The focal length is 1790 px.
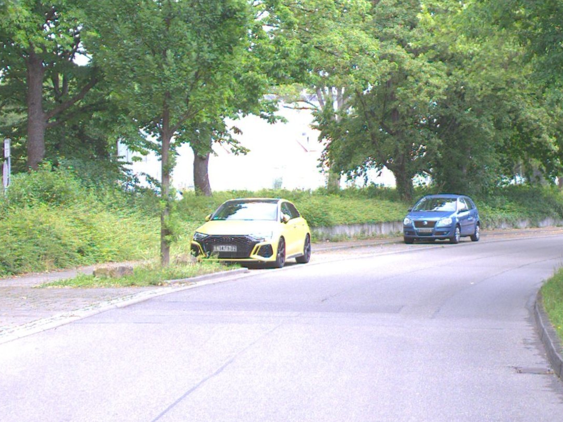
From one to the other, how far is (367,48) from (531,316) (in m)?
29.6

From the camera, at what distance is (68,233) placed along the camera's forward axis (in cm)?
3548

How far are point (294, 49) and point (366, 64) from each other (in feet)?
29.2

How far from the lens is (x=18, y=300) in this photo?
1006 inches

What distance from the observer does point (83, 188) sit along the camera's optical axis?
39239 mm

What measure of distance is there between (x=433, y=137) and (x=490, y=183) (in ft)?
15.9

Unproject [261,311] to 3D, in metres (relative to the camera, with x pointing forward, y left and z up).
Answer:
(23.86, 0.26, -1.33)

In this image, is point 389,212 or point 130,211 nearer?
point 130,211

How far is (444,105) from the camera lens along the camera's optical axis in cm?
5987

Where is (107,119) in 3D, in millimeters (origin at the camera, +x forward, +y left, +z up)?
(46906, 4561, 2366)

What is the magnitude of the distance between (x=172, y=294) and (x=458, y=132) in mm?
37992

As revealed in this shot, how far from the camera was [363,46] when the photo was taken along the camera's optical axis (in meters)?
51.6

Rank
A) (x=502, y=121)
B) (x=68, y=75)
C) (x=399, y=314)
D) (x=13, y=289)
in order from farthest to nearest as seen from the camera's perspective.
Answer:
1. (x=502, y=121)
2. (x=68, y=75)
3. (x=13, y=289)
4. (x=399, y=314)

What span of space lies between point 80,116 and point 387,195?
20201 millimetres

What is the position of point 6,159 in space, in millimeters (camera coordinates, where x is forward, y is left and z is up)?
(43637, 6699, 1251)

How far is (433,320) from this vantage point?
22.6 m

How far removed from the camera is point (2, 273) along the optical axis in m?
31.2

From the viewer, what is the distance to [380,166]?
7303cm

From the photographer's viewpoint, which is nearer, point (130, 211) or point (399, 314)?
point (399, 314)

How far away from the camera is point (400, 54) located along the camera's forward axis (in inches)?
2258

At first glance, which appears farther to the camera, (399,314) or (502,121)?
(502,121)

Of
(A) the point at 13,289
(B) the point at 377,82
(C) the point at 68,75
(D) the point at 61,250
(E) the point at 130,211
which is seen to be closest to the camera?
(A) the point at 13,289

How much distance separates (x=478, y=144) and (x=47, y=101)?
22.8 metres
